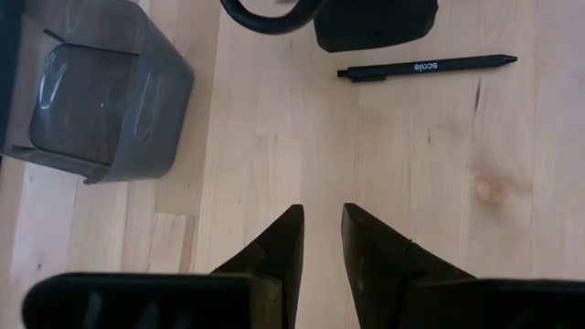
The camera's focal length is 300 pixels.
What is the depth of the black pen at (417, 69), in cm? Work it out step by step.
Physical size ≈ 14.8 cm
Edge pixels: (337, 76), (516, 61)
Size in the image = √((516 - 337)² + (76 - 61)²) = 180 px
Distance = focal length × physical size / size in the image = 300 × 14.8 / 180 = 24.7 cm
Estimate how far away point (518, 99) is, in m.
0.24
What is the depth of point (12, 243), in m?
0.31
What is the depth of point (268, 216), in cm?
27.0
